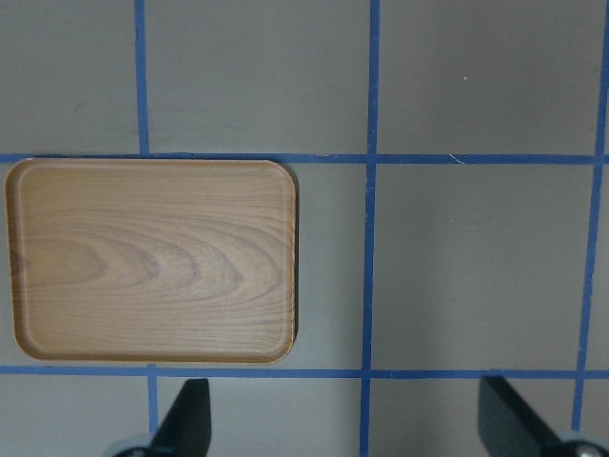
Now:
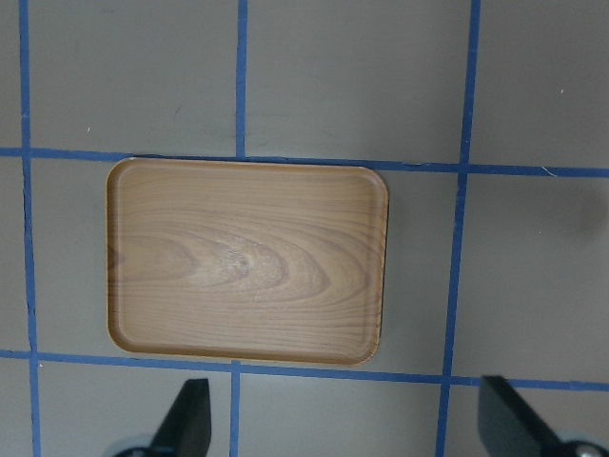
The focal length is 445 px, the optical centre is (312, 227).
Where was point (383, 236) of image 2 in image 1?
[293, 230]
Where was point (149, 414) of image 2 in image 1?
[65, 423]
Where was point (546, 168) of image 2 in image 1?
[454, 155]
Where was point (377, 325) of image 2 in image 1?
[291, 321]
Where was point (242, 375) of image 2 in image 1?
[158, 379]
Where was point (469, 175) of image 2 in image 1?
[378, 165]
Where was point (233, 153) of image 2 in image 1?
[137, 150]
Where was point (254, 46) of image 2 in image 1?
[152, 40]
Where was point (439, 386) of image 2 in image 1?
[359, 380]
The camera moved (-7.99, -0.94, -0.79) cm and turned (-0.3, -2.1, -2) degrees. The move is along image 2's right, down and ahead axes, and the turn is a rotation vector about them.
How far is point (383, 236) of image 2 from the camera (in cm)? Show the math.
Same point in image 1: (293, 230)
Lens distortion: small
Without the rotation = (293, 230) rotated by (0.3, 2.1, 2) degrees = (309, 227)
Parallax in x = 309 - 383 = -74 px
Pixels from centre = 309 - 312 = -3 px
Depth = (focal length × move right - pixels from centre × move ahead) / parallax = (445 × (-7.99) - (-3) × (-0.79)) / (-74) = (-3555.55 - 2.37) / (-74) = -3557.92 / (-74) = 48.1 cm
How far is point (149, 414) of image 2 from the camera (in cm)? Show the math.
Same point in image 1: (65, 423)
Lens distortion: small
Without the rotation = (65, 423) rotated by (0.3, 2.1, 2) degrees = (80, 408)
Parallax in x = 80 - 149 = -69 px
Pixels from centre = 80 - 312 = -232 px
Depth = (focal length × move right - pixels from centre × move ahead) / parallax = (445 × (-7.99) - (-232) × (-0.79)) / (-69) = (-3555.55 - 183.28) / (-69) = -3738.83 / (-69) = 54.2 cm
